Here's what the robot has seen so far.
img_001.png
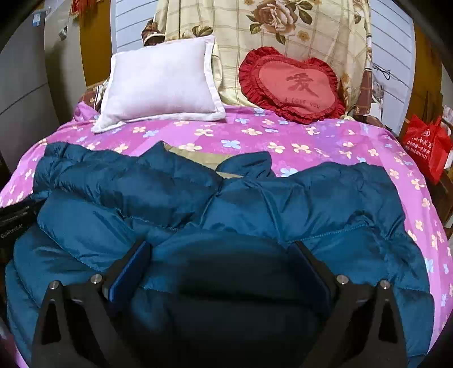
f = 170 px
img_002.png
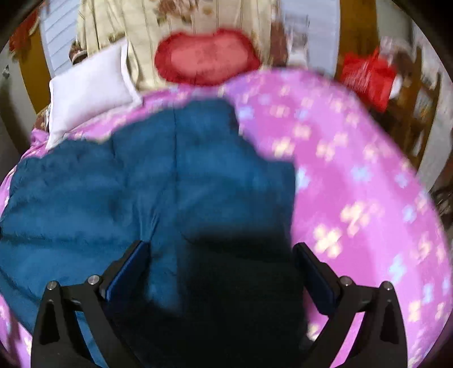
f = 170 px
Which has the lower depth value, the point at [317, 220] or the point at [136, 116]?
The point at [317, 220].
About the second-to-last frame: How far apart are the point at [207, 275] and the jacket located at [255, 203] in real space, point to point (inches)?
2.5in.
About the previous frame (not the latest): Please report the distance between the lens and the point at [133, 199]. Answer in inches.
5.0in.
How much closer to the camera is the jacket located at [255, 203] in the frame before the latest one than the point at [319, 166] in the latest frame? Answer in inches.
3.7in.
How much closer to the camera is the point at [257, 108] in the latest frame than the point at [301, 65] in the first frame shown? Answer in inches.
5.8in.
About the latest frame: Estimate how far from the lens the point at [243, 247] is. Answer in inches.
4.4in.
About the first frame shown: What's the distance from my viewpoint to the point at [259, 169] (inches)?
7.8in.
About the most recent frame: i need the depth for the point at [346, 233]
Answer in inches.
6.2in.
